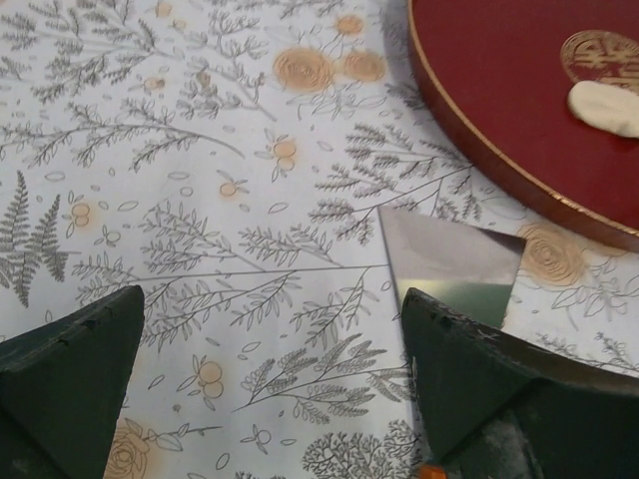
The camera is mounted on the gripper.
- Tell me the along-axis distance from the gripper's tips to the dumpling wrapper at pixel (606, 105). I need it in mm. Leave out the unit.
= 162
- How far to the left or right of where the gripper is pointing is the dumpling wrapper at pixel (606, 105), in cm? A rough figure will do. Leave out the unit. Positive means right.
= 21
